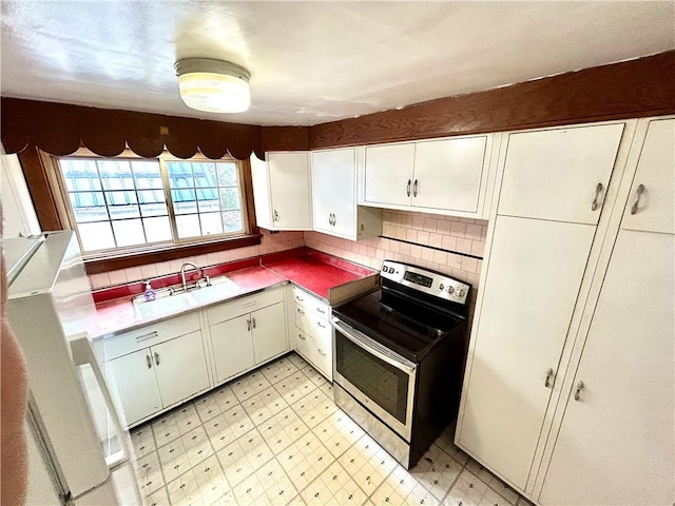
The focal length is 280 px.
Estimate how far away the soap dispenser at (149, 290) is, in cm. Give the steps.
Endpoints: (146, 281), (152, 300)
True size ≈ 16.8 cm
Size in pixels = √((152 - 146)² + (300 - 281)²) = 20 px
Distance from the camera = focal length · true size / size in pixels = 280 · 16.8 / 20 = 235.2 cm
